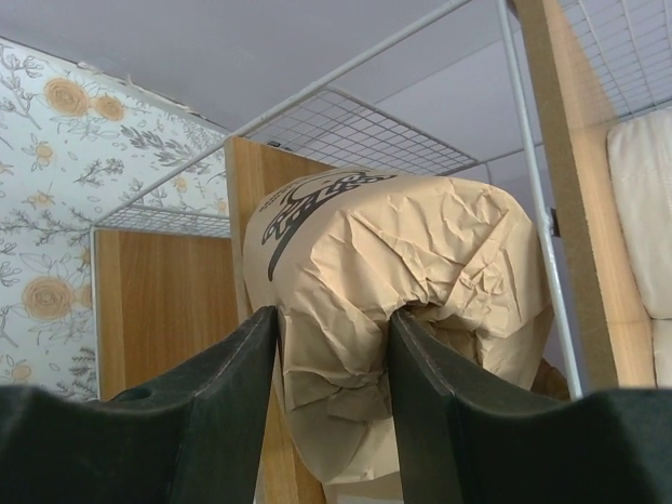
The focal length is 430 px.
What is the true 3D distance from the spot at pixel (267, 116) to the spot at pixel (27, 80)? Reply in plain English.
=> Just about 12 in.
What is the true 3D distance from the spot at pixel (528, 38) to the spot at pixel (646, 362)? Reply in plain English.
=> Just about 6 in.
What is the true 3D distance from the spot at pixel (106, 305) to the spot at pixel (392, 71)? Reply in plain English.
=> Just about 16 in.
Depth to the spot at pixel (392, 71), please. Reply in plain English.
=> That's 20 in.
